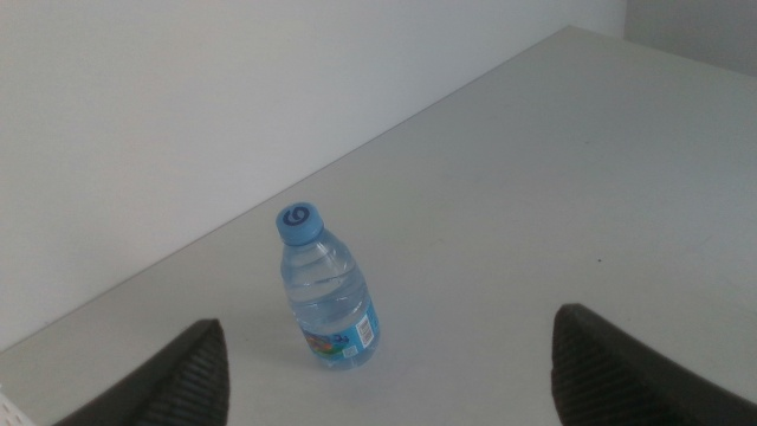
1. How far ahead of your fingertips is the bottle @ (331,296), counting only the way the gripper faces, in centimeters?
around 26.5 centimeters
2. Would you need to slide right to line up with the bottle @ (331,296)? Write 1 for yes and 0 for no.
0
